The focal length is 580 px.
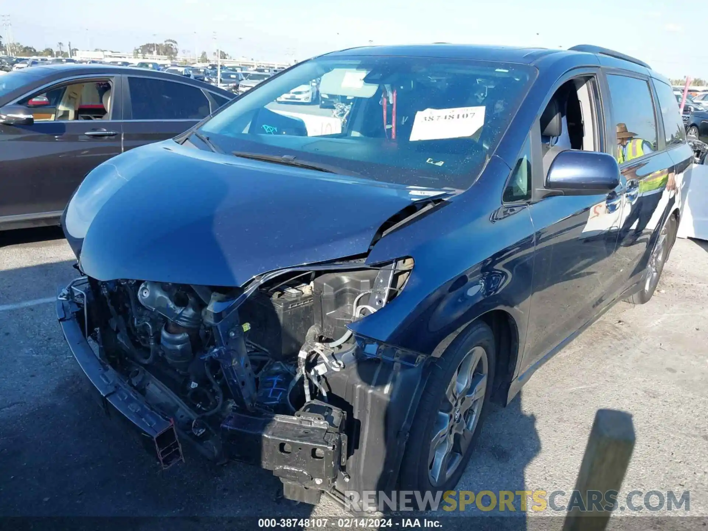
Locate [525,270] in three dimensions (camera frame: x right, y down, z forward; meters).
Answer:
(0.78, 0.02, 2.62)

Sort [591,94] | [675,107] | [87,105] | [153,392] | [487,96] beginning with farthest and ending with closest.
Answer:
[87,105], [675,107], [591,94], [487,96], [153,392]

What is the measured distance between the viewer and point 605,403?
3.60m

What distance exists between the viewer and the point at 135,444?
2725 mm

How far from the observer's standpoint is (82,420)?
302 cm

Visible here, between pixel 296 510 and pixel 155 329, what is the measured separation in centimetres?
100

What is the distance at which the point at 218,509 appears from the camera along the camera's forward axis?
251cm

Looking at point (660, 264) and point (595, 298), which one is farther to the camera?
point (660, 264)

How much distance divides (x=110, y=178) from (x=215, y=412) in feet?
4.19

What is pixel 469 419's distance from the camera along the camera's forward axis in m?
2.70

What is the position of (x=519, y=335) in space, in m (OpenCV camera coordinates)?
(0.78, 0.33, 2.72)

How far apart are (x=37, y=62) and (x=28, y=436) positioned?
35.8 meters

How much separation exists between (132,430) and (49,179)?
4.19 metres

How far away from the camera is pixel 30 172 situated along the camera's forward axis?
5.37m

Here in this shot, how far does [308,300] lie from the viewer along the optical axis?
2.31 m

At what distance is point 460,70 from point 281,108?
3.43 ft

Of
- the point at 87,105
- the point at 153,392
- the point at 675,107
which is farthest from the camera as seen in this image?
the point at 87,105

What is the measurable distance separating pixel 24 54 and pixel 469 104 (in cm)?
9201

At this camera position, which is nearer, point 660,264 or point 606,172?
point 606,172

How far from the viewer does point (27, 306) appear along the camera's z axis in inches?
167

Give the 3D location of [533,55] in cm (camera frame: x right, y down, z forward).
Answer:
(95, -112, 306)

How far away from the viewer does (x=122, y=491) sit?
257 cm

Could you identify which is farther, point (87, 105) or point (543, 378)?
point (87, 105)
